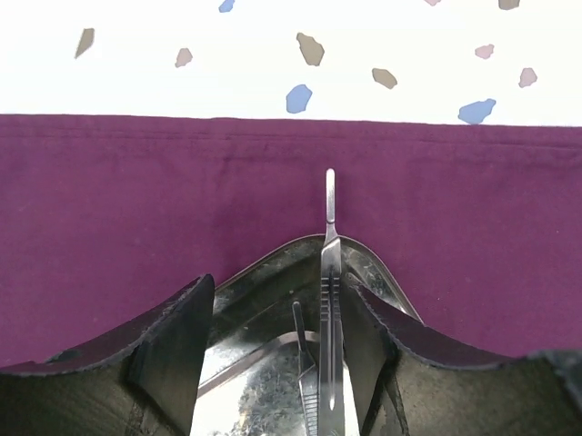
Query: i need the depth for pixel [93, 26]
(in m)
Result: 0.178 m
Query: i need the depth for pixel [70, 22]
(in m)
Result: 0.178 m
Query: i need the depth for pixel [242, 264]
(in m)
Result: 0.167 m
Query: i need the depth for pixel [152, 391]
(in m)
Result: 0.080 m
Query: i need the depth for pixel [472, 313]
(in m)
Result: 0.163 m
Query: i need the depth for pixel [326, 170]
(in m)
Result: 0.168 m
